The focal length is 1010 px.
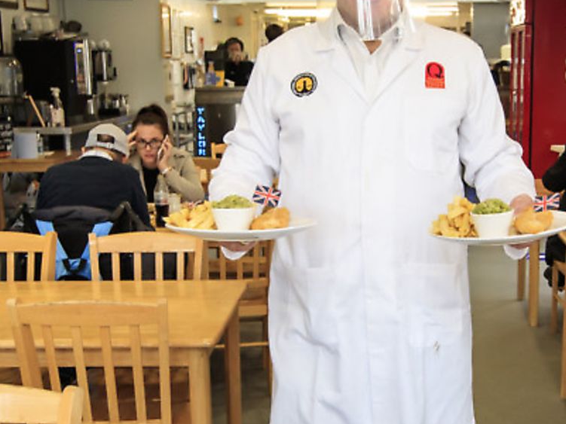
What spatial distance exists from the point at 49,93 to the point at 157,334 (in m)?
6.50

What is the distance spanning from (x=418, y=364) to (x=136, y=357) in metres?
0.83

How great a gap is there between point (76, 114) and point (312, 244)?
687 cm

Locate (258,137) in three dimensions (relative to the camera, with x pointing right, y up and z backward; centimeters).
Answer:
(-5, 17, -230)

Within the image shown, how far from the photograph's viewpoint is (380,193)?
6.93 feet

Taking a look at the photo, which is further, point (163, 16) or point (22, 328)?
point (163, 16)

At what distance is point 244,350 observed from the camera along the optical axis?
518cm

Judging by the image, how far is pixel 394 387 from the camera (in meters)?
2.15

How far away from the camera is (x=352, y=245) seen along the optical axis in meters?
2.13

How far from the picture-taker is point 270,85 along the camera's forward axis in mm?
2262

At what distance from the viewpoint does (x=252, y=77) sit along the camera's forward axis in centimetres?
230

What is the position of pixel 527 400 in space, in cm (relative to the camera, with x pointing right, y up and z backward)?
(110, -85, -441)

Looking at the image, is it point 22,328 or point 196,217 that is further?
point 22,328

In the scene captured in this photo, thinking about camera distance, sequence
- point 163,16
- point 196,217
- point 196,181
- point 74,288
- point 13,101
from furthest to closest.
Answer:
point 163,16
point 13,101
point 196,181
point 74,288
point 196,217

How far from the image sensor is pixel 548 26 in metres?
9.31

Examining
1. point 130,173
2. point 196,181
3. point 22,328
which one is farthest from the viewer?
point 196,181

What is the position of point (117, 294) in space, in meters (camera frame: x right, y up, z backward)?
(-0.53, -0.27, -3.31)

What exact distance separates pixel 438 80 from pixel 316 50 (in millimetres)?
273

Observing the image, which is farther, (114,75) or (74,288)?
(114,75)

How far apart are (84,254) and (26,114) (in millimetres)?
5028

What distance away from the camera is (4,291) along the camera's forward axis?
11.3 feet

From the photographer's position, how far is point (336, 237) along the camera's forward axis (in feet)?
7.04

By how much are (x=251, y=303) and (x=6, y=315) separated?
1.51 m
